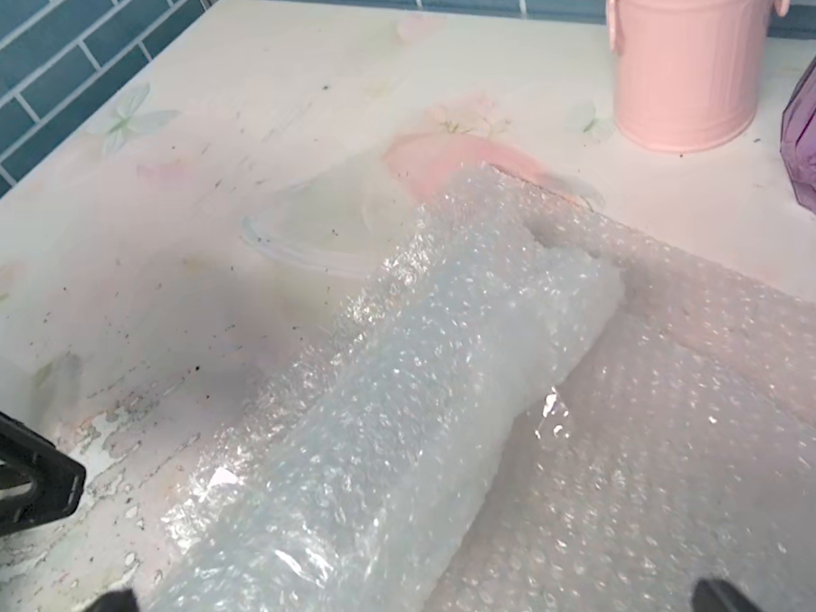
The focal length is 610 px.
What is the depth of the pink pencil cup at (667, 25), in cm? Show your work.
Physical size: about 9.6 cm
Edges: (605, 5), (761, 55)
Apparent size = sqrt((761 - 605)^2 + (55 - 5)^2) = 164 px
Depth = focal length * physical size / apparent size = 610 * 9.6 / 164 = 35.7 cm
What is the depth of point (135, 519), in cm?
35.6
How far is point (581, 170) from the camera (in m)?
0.429
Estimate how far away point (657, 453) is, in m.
0.296
